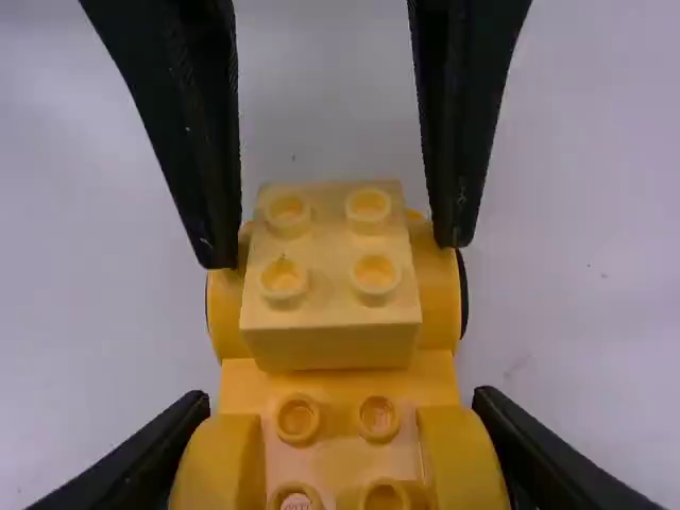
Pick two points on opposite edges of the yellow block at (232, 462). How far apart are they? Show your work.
Physical size ≈ 1.5 cm
Opposite edges: (181, 462), (264, 462)
Apparent size = 264 - 181 = 83 px
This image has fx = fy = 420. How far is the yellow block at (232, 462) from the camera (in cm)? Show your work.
Distance = focal length * physical size / apparent size = 420 * 1.5 / 83 = 7.6 cm
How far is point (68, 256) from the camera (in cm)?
13.6
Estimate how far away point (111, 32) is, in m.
0.062
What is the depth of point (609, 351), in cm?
11.0
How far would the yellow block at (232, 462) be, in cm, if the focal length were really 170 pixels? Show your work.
Distance = focal length * physical size / apparent size = 170 * 1.5 / 83 = 3.1 cm
